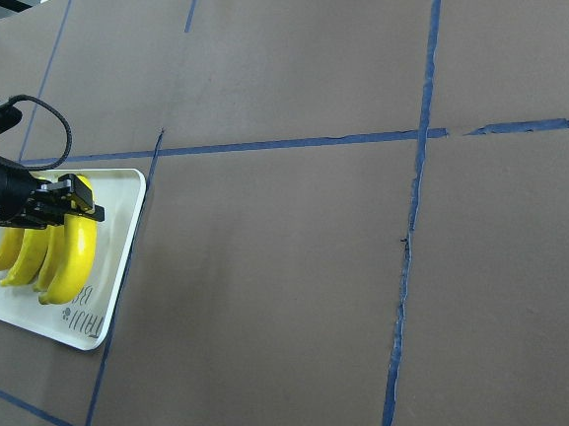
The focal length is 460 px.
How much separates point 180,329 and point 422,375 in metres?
0.30

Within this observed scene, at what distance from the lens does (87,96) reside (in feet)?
2.75

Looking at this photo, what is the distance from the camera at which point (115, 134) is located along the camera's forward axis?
75.6 cm

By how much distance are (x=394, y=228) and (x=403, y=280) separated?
2.09 inches

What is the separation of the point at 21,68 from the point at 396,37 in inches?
34.96

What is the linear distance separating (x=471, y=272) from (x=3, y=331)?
2.447 ft

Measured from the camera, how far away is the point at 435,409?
38.3 cm

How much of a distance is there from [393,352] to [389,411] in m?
0.05

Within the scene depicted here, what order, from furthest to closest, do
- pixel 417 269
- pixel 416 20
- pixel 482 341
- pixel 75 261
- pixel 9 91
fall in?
pixel 9 91 → pixel 75 261 → pixel 416 20 → pixel 417 269 → pixel 482 341

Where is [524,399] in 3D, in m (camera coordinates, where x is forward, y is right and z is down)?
(0.352, 0.188, 0.147)

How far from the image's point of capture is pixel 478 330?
0.38 m

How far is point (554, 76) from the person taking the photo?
410 mm

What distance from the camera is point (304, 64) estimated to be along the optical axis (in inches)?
22.73

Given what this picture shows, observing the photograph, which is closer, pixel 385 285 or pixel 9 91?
pixel 385 285

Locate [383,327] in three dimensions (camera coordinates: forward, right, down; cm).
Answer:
(42.8, 9.3, 10.8)

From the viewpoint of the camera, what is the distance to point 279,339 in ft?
1.58

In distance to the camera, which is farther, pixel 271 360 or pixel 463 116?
pixel 271 360

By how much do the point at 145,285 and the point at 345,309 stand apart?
0.30m

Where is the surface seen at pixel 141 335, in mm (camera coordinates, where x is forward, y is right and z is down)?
(594, -186, 160)

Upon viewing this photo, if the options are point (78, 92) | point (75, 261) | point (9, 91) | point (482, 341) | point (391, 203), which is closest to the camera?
point (482, 341)

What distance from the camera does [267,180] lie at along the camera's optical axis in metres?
0.56

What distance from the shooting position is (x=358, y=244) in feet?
1.53
